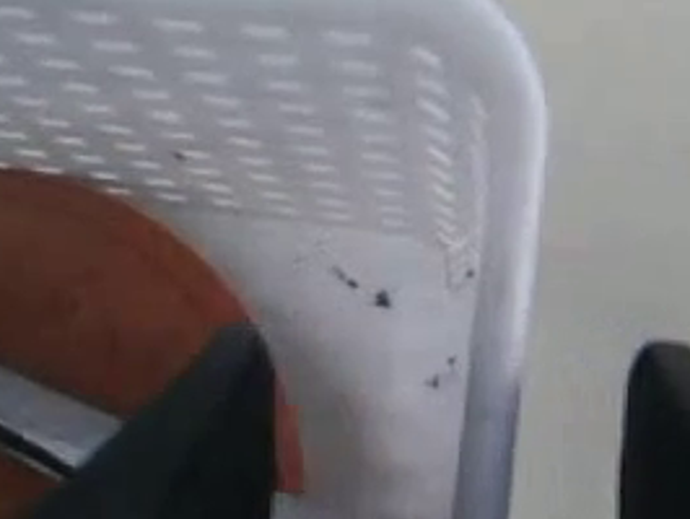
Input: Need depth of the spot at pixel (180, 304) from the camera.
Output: The camera is 19.7 centimeters from the spot at pixel (180, 304).
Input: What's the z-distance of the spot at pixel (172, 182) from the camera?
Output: Somewhere near 20.7 centimeters.
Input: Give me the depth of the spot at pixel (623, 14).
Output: That's 22.1 centimeters.
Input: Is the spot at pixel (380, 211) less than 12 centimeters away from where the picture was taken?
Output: No.
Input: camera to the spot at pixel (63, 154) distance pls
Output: About 20.0 centimeters.
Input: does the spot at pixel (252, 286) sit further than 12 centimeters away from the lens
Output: Yes.
